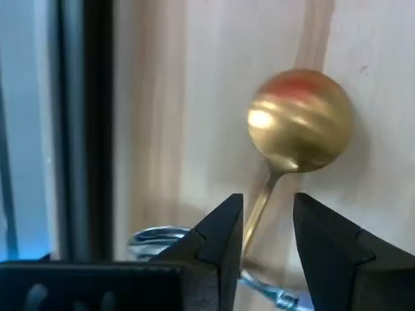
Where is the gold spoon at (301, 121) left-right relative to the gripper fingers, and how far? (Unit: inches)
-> right 0.4 in
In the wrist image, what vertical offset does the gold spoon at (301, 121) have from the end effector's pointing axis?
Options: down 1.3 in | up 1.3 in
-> up 1.3 in
